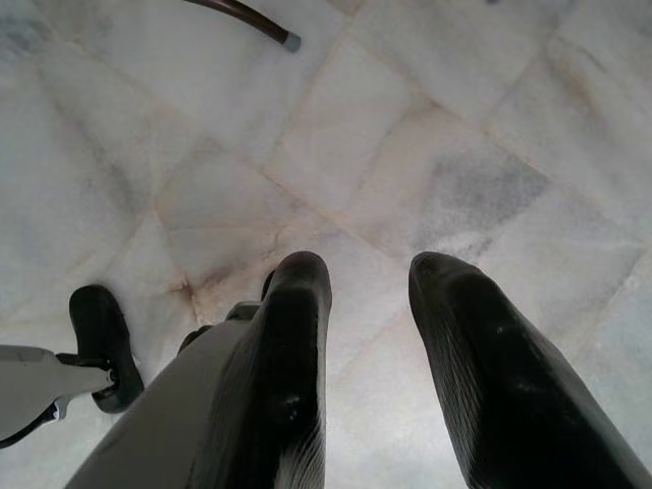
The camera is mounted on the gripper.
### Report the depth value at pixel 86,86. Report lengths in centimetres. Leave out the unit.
67.1

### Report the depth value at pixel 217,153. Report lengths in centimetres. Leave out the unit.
66.5

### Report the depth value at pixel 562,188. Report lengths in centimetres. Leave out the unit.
66.3

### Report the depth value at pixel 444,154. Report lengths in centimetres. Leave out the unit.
66.5

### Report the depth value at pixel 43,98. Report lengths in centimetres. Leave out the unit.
67.0

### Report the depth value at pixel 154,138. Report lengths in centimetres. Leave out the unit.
66.6

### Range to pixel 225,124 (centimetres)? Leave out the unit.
66.8

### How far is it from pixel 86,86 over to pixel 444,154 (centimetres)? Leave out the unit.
59.8

